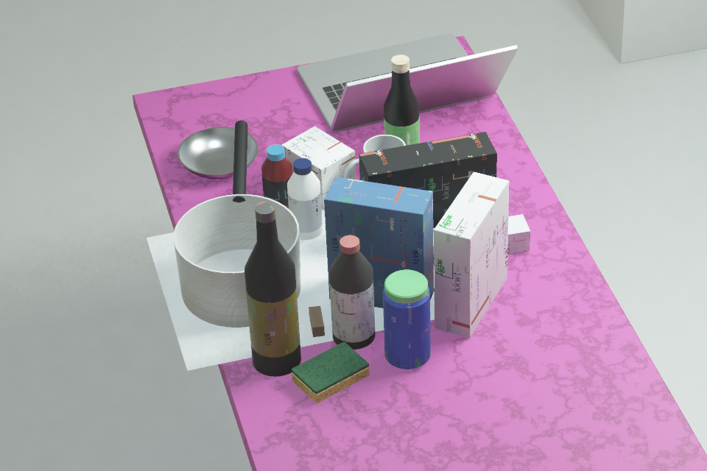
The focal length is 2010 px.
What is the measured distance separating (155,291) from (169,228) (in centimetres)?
22.0

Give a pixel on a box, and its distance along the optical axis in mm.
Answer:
(382,228), 3099 mm

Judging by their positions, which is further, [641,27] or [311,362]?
[641,27]

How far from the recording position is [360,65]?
3.723m

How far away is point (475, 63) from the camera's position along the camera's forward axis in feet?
11.391

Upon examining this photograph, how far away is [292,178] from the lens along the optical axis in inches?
129.52

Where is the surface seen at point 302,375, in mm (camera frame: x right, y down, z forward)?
(-78, 213, 3050)

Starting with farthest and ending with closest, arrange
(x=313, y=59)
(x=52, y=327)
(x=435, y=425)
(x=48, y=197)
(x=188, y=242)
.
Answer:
(x=313, y=59) → (x=48, y=197) → (x=52, y=327) → (x=188, y=242) → (x=435, y=425)

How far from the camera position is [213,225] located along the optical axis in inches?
129.19

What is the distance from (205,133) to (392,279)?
2.153 feet

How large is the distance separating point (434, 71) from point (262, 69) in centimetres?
161.4

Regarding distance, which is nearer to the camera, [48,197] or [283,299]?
[283,299]

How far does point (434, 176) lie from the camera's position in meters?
3.248

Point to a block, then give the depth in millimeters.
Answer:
(317, 321), 3153 millimeters

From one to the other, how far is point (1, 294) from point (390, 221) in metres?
1.535

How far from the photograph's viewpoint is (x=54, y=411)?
407.9 centimetres

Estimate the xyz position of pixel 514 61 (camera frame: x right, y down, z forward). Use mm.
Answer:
(402, -435, 5005)

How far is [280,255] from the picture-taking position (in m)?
2.967

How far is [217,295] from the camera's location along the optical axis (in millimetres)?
3141
